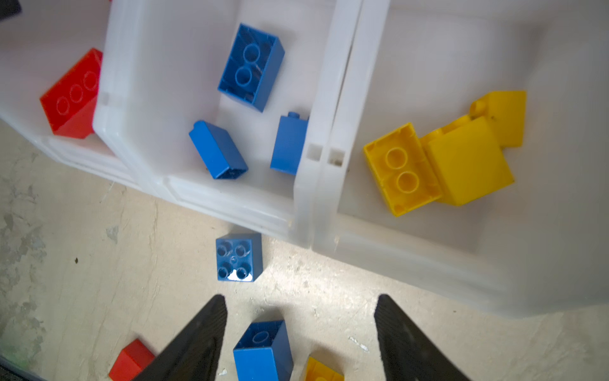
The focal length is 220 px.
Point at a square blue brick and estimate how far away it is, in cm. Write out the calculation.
Pixel: (238, 248)
Edge pixels: (216, 258), (262, 257)
Apparent span = sqrt((262 - 216)**2 + (258 - 257)**2) = 46 px
True span ~ 3.6 cm
Depth = focal length * true span / apparent span = 220 * 3.6 / 46 = 17.2 cm
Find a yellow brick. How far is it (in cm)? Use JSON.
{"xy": [464, 154], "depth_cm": 12.2}
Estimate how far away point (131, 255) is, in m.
0.216
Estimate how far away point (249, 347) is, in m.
0.159
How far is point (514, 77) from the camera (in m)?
0.143
